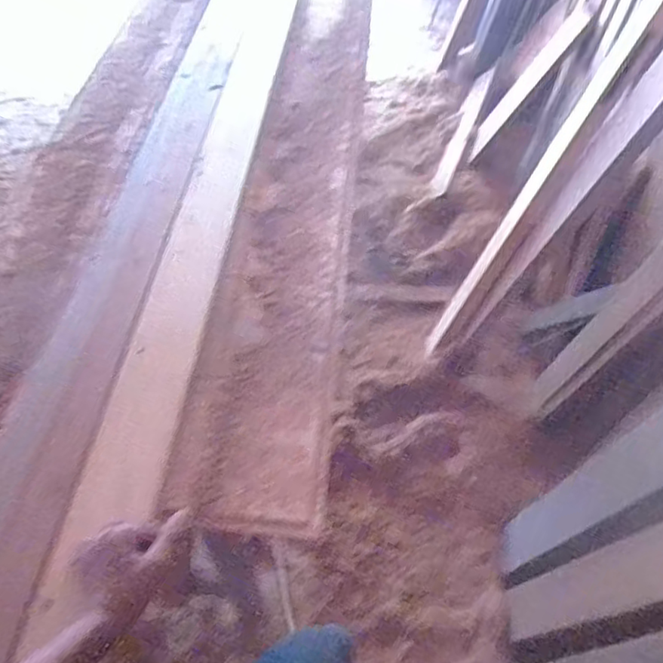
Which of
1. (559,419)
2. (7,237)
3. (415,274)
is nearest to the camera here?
(7,237)

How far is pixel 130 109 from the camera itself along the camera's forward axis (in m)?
1.182

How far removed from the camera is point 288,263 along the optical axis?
0.954 m

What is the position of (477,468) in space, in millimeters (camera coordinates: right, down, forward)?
(343, 321, 1393)

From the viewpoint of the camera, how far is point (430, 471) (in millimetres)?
1418

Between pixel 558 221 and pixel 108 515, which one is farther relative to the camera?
pixel 558 221

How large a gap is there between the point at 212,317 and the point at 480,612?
2.788ft

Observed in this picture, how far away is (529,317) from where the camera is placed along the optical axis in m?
1.582

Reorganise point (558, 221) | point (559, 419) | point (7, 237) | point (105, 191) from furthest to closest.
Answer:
point (559, 419), point (558, 221), point (105, 191), point (7, 237)

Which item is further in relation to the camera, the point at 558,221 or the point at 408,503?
the point at 408,503

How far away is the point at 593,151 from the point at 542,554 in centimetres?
75.2

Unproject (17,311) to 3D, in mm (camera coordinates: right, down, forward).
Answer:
(-460, -30, 857)

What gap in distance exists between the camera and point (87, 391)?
74.8 cm

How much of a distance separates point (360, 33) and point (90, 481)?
1.170 meters

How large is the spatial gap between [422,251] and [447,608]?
3.240 feet

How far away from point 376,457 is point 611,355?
57.6 cm

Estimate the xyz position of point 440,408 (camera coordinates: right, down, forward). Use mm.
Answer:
(271, 192, 1480)

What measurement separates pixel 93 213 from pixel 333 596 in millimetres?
929

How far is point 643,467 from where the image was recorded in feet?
3.049

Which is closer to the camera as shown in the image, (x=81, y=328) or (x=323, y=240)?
(x=81, y=328)

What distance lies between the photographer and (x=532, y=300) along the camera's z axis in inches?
61.54

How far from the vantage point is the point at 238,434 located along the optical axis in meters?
0.767

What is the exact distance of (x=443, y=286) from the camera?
1760 millimetres
